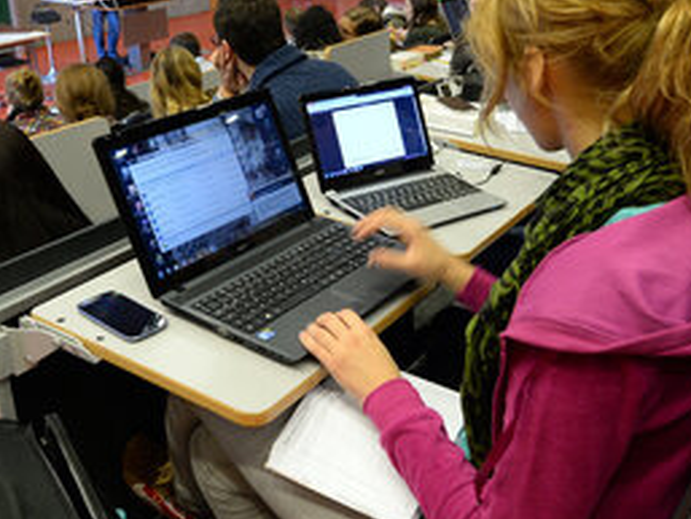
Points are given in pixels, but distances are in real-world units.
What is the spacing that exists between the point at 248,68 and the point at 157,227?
5.56 feet

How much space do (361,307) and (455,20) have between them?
318 centimetres

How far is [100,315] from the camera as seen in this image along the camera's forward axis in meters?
1.42

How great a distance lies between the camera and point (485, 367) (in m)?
1.09

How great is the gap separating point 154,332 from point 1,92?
7005 mm

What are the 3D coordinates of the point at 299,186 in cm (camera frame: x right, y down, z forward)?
(-10, -16, 174)

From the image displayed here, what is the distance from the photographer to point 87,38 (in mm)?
9706

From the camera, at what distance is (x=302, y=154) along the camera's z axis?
216cm

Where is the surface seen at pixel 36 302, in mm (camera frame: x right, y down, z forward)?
(-568, 77, 1499)

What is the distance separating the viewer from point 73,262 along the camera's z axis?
1611 millimetres

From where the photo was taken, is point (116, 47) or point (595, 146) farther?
point (116, 47)

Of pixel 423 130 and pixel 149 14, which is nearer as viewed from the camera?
pixel 423 130

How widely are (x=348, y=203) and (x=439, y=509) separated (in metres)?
0.95

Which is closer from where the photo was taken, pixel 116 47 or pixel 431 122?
pixel 431 122

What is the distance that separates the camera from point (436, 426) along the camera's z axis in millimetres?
1145

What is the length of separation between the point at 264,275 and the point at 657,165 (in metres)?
0.78

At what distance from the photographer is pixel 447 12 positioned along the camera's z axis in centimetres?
433

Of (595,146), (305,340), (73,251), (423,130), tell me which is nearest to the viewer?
(595,146)

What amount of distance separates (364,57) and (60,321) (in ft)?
8.80

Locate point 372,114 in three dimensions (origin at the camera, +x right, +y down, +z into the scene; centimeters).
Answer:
(7, -38, 208)

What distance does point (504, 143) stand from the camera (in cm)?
234

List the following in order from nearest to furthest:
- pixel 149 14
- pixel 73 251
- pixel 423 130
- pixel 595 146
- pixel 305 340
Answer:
1. pixel 595 146
2. pixel 305 340
3. pixel 73 251
4. pixel 423 130
5. pixel 149 14

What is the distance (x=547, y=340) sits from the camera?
84cm
